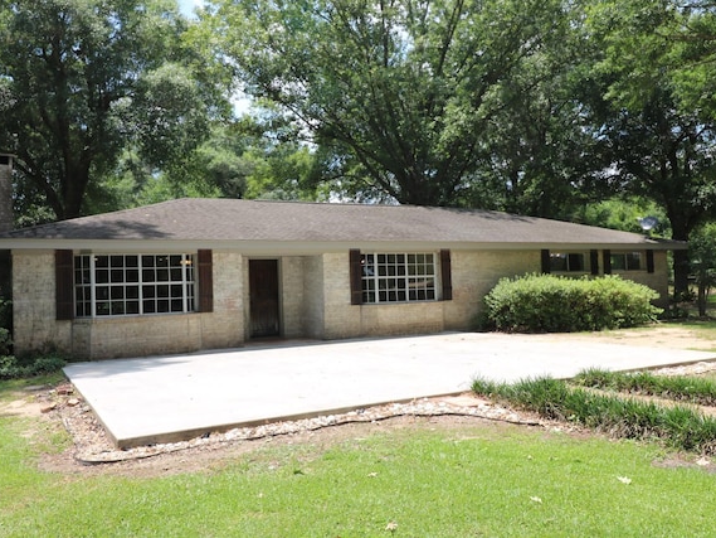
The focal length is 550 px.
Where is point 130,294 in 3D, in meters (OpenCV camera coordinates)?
(-5.01, 0.55, 12.05)

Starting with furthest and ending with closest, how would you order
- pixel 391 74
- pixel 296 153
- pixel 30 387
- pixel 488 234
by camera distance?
pixel 296 153 → pixel 391 74 → pixel 488 234 → pixel 30 387

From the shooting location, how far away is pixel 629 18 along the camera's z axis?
49.6 feet

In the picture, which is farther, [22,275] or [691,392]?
[22,275]

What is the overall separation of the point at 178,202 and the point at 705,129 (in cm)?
2254

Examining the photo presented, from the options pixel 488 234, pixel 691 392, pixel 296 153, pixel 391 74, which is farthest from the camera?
pixel 296 153

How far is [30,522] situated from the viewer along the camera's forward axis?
11.7ft

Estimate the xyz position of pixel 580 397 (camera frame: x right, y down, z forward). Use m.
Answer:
(2.32, 1.34, 5.80)

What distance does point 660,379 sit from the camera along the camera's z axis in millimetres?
6941

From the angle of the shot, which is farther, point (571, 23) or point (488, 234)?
point (571, 23)

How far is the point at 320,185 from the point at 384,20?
9.39 m

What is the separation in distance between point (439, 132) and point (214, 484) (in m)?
23.5

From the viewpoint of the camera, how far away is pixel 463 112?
23.9 m

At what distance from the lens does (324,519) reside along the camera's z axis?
11.6ft

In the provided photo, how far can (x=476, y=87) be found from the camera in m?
25.8

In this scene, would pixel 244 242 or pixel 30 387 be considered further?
pixel 244 242

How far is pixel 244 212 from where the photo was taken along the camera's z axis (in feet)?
50.8

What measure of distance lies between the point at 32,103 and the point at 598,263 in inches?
822

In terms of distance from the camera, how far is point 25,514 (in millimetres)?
3704

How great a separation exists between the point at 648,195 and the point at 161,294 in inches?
933

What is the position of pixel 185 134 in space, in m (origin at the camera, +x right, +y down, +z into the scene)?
(-6.70, -5.23, 21.32)

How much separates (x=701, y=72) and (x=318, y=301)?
559 inches

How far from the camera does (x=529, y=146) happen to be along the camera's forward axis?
2710 centimetres
